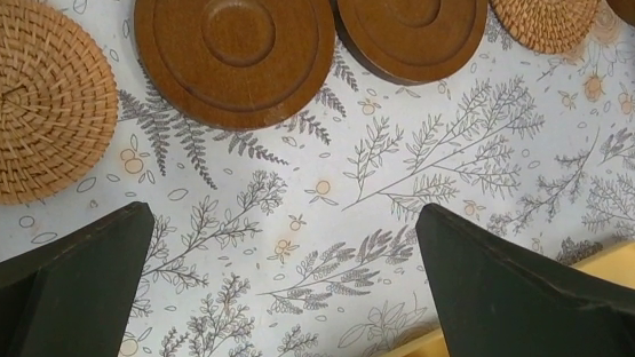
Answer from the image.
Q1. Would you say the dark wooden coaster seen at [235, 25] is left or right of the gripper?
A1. left

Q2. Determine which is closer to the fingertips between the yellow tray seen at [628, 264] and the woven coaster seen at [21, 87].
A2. the woven coaster

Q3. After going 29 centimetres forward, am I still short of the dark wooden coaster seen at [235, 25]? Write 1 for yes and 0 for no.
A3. 0

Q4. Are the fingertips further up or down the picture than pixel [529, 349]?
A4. up

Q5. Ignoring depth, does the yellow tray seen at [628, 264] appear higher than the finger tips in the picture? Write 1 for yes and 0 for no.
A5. 0

